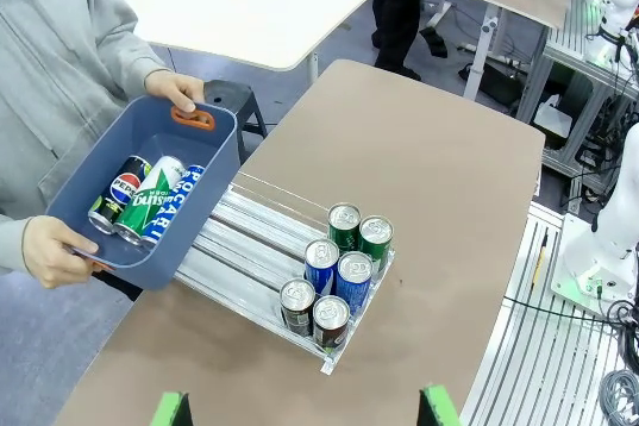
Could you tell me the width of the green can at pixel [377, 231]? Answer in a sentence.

To grasp the green can at pixel [377, 231], the gripper must open about 4.5 cm.

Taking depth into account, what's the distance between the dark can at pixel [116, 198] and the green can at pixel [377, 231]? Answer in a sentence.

Going straight from the dark can at pixel [116, 198] to the green can at pixel [377, 231] covers 41.5 cm.

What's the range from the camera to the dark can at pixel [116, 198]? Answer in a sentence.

The dark can at pixel [116, 198] has a depth from the camera of 63.3 cm.

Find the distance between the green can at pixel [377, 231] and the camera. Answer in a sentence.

The camera's distance to the green can at pixel [377, 231] comes out to 64.0 cm.

